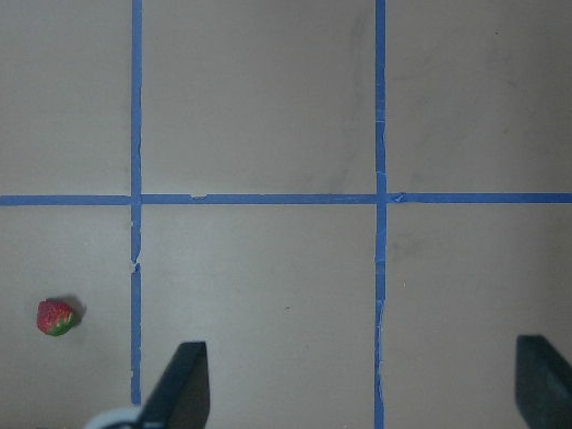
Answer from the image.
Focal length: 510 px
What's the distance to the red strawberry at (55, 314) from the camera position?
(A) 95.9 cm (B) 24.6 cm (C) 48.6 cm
(C) 48.6 cm
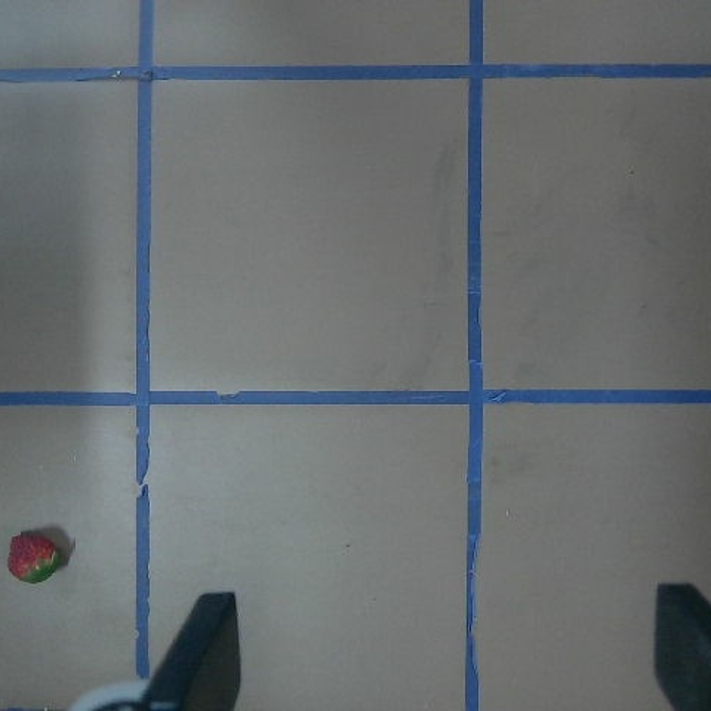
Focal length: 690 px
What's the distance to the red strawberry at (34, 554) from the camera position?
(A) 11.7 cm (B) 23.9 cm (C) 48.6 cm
(C) 48.6 cm
